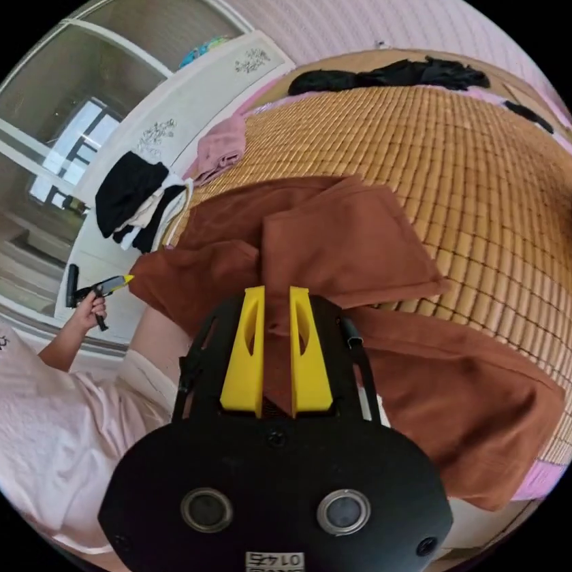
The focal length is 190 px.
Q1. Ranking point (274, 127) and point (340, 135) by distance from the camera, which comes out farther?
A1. point (274, 127)

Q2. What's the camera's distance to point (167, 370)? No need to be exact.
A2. 37 cm

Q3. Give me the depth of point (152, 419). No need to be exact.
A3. 26 cm

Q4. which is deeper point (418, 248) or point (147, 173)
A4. point (147, 173)

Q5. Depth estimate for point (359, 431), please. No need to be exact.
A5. 4 cm

